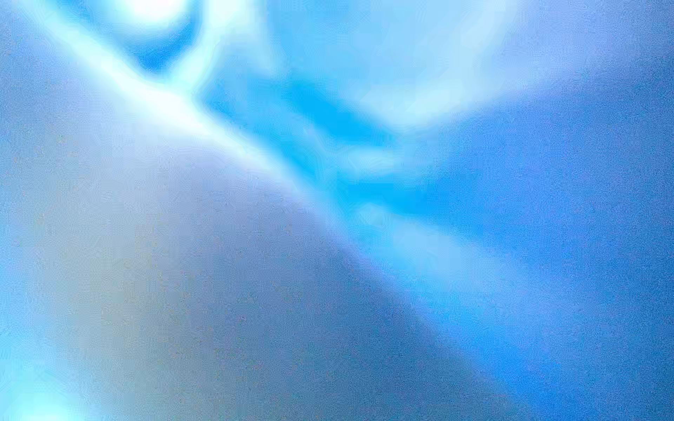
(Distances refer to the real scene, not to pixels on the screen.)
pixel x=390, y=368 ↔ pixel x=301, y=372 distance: 1.0 inches
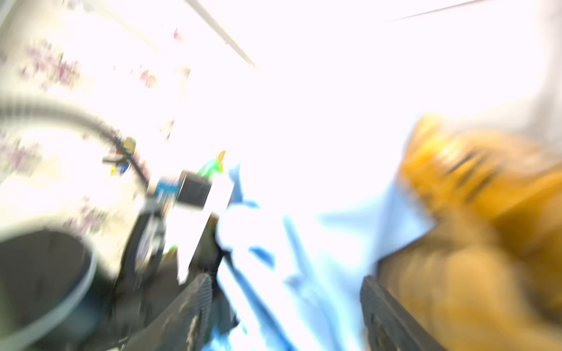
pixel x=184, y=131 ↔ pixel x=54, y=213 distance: 15.0 inches
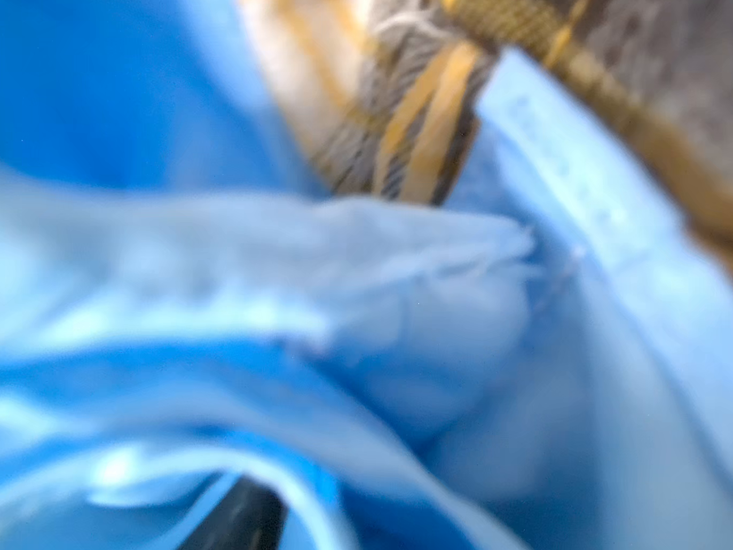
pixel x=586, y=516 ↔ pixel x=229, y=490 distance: 3.6 inches
